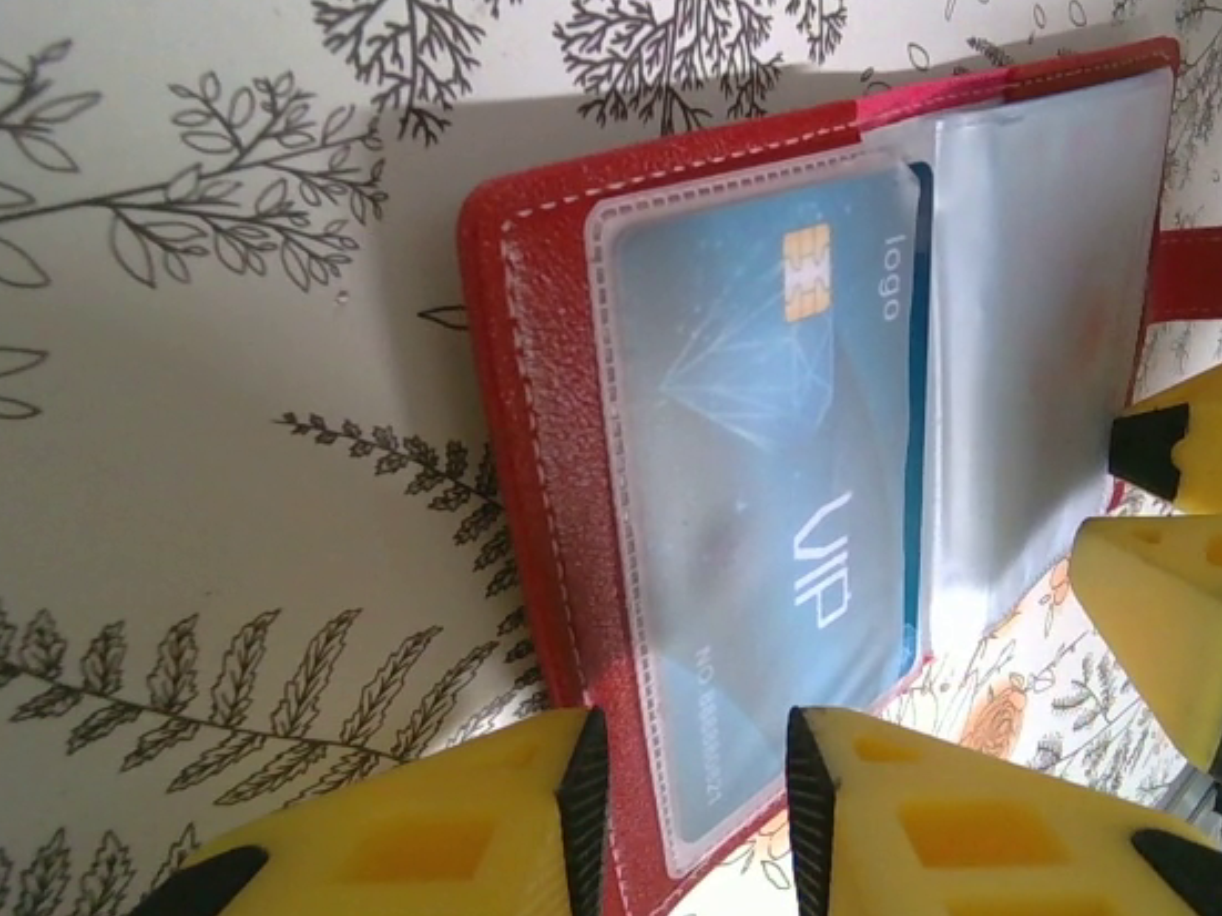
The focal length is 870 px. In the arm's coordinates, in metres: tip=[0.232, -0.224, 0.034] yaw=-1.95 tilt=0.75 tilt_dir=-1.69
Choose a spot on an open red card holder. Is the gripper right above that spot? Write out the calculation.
Open red card holder: pixel (542, 562)
Where the gripper would land: (627, 698)
Gap right in the image ~ -0.011 m
Gap up in the image ~ 0.022 m
Image right, in the arm's axes = (cos(yaw), sin(yaw)) = (cos(-1.95), sin(-1.95)) = (-0.370, -0.929)
Image up, in the arm's axes = (-sin(yaw), cos(yaw)) = (0.929, -0.370)
Move = gap right * image right + gap up * image up = -0.011 * (-0.370, -0.929) + 0.022 * (0.929, -0.370) = (0.025, 0.002) m
Target = tip + move = (0.232, -0.224) + (0.025, 0.002) = (0.257, -0.222) m
Length of the move = sqrt(0.025**2 + 0.002**2) = 0.025 m
Lined up (within 0.02 m)? 0.025 >= 0.02, so no
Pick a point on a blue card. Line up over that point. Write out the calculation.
Blue card: pixel (775, 473)
Where the gripper would land: (627, 698)
Gap right in the image ~ 0.023 m
Gap up in the image ~ 0.023 m
Image right, in the arm's axes = (cos(yaw), sin(yaw)) = (cos(-1.95), sin(-1.95)) = (-0.370, -0.929)
Image up, in the arm's axes = (-sin(yaw), cos(yaw)) = (0.929, -0.370)
Move = gap right * image right + gap up * image up = 0.023 * (-0.370, -0.929) + 0.023 * (0.929, -0.370) = (0.013, -0.030) m
Target = tip + move = (0.232, -0.224) + (0.013, -0.030) = (0.245, -0.254) m
Length of the move = sqrt(0.013**2 + (-0.030)**2) = 0.033 m
Already lined up (within 0.02 m)? 0.033 >= 0.02, so no
